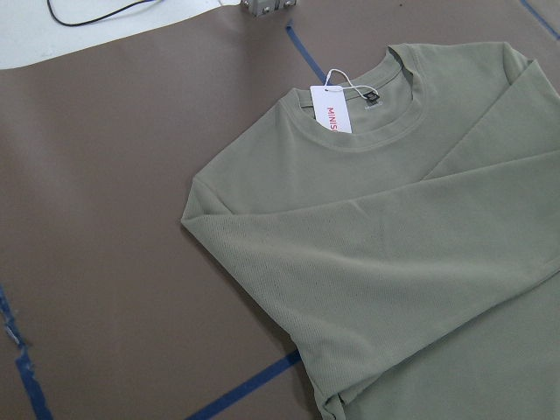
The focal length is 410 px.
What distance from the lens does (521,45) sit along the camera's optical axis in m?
0.594

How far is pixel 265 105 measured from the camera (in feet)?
1.526

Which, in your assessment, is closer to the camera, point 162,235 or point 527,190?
point 162,235

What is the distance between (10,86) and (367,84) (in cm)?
39.7

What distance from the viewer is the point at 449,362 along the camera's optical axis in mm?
379

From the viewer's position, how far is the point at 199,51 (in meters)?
0.479

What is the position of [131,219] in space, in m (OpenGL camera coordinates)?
(-0.140, -0.006, -0.383)

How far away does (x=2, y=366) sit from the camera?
31.6 centimetres

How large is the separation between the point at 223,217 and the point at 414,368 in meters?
0.227

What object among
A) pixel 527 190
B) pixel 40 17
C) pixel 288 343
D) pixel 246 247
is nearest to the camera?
pixel 288 343

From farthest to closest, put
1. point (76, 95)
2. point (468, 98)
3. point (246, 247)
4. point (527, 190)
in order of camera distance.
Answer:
point (468, 98), point (527, 190), point (76, 95), point (246, 247)

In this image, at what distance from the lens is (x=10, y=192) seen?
0.372m

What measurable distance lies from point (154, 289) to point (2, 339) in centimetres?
12.2

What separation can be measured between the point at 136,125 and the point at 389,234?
0.942 feet

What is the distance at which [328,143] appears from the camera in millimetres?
457

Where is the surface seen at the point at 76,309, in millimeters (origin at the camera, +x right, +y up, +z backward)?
(-172, -82, -343)

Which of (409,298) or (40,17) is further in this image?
(40,17)

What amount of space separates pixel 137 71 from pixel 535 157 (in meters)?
0.485

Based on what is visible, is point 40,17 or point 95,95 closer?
point 95,95

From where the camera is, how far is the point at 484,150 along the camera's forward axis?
0.492 meters

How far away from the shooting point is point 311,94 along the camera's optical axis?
481 mm

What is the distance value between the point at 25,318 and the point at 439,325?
364 mm

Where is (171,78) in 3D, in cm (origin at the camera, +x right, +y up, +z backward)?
(-12.3, 15.0, -45.6)
